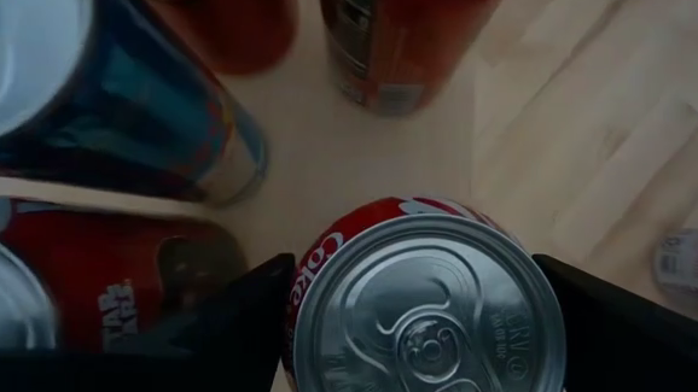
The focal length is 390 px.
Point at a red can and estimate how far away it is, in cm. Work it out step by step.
Position in the image: (425, 312)
Edge pixels: (288, 308), (559, 308)
Apparent size = 559 - 288 = 271 px
True size ~ 5.4 cm
Distance from the camera = focal length * true size / apparent size = 390 * 5.4 / 271 = 7.8 cm
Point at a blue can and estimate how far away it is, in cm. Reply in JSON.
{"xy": [121, 101], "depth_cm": 8.5}
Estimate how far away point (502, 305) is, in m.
0.076
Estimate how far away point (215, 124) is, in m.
0.133
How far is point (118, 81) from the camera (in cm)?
8.1
